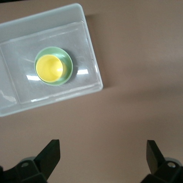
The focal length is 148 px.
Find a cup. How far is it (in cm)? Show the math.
Location: (49, 68)
Edges: (53, 47), (53, 86)
Size in pixels = 86 - 47 = 39 px
True size ≈ 11.9 cm
Distance = focal length * true size / size in pixels = 148 * 11.9 / 39 = 45.2 cm
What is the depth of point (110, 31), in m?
0.493
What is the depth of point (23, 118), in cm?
52.2
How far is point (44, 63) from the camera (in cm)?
43.1
